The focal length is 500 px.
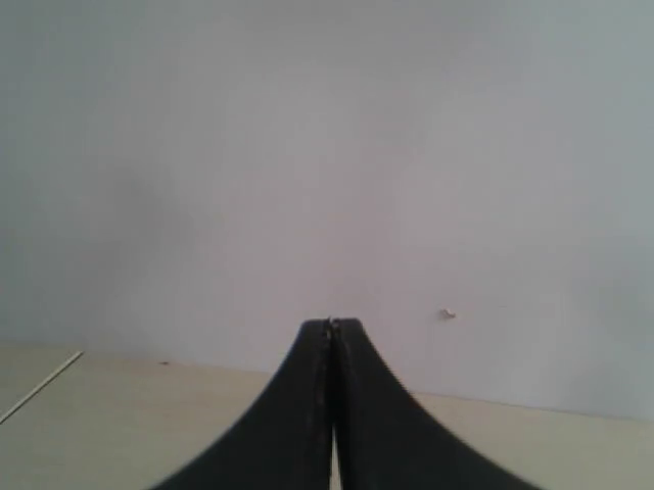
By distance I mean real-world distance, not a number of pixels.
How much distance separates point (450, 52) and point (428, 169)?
0.138m

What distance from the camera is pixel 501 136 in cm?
60.8

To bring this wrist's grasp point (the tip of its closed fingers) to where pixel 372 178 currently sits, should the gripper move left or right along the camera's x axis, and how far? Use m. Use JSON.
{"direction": "right", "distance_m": 0.057}

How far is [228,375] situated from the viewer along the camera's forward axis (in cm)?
70.6

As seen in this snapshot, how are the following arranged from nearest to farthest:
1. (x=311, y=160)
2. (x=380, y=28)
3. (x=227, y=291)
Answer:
(x=380, y=28) < (x=311, y=160) < (x=227, y=291)

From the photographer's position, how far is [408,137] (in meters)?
0.612

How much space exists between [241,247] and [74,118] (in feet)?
0.847

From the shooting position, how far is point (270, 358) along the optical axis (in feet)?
2.325

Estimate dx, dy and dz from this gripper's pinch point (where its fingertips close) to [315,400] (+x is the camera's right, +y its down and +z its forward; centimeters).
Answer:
(-0.3, -0.3, -3.8)

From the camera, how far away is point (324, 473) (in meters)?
0.066

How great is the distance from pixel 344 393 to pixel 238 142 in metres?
0.562

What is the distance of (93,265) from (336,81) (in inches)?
15.91

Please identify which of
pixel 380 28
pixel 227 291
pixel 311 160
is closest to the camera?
pixel 380 28

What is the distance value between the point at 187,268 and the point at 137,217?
9.3 cm

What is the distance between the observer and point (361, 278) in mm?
670

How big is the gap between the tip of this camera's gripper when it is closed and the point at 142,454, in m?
0.499

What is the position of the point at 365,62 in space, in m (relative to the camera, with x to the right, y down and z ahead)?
(0.047, -0.186, 0.589)

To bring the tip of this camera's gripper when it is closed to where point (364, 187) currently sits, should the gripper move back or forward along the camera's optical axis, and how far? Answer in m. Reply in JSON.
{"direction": "forward", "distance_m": 0.513}

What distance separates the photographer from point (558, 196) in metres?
0.626

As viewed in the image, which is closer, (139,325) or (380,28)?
(380,28)

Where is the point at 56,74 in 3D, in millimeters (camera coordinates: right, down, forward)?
(-322, -178, 609)

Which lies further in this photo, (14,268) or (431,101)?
(14,268)

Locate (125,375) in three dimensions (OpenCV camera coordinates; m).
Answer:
(-0.268, 0.205, 0.680)

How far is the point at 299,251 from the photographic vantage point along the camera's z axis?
2.171 ft

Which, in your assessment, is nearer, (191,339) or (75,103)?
(75,103)

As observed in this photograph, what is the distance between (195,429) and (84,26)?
484 millimetres

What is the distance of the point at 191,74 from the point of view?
602 millimetres
